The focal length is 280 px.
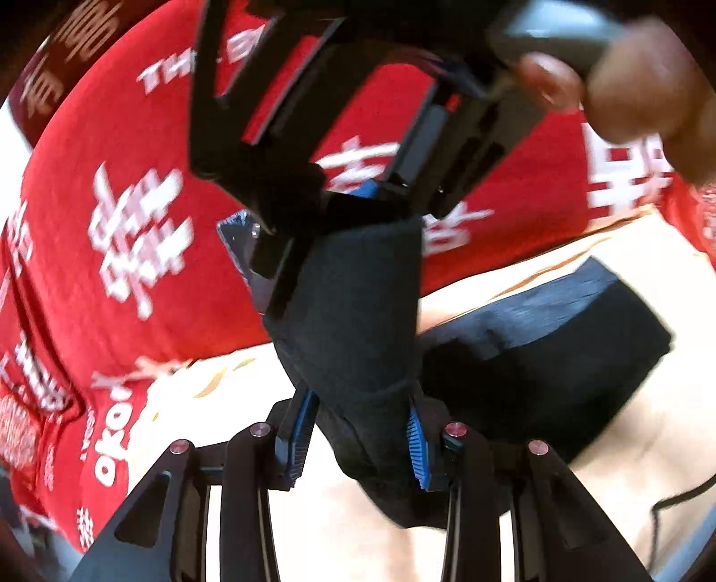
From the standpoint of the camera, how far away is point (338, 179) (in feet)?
0.917

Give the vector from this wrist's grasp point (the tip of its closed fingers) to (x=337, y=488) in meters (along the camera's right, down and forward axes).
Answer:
(-0.023, 0.168, 0.125)

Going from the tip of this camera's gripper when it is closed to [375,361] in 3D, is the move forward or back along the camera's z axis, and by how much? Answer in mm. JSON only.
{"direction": "back", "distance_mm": 46}

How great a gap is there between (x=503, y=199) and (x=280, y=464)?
338 mm

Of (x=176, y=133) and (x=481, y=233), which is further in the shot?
(x=481, y=233)

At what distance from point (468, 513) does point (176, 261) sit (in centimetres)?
35.2

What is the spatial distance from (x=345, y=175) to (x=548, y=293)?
29.4cm

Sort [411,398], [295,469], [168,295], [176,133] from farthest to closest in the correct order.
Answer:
[168,295] → [176,133] → [411,398] → [295,469]

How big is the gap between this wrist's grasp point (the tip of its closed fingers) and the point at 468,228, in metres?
0.252

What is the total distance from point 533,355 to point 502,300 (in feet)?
0.295

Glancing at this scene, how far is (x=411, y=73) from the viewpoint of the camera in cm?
21.5

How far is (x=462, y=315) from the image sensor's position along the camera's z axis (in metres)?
0.332

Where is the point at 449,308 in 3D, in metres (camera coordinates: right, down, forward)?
(0.118, 0.006, 0.347)

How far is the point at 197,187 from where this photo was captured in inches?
9.67

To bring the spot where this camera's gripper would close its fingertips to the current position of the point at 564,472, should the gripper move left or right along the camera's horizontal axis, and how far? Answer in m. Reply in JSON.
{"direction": "right", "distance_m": 0.056}

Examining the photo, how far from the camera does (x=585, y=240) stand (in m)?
0.322

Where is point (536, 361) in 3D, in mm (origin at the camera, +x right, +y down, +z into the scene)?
(192, 62, 250)

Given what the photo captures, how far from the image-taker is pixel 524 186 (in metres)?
0.273

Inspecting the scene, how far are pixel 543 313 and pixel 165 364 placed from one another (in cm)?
58.2

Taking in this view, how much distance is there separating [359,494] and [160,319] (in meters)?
0.343

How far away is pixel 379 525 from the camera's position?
219 millimetres

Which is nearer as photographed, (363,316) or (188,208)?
(363,316)

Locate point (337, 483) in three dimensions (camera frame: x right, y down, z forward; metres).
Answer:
(-0.024, 0.198, 0.260)

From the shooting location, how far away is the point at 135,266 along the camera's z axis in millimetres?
271

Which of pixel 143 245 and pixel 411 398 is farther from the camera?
pixel 143 245

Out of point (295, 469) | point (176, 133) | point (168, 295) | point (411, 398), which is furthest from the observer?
point (168, 295)

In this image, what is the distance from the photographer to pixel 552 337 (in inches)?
10.34
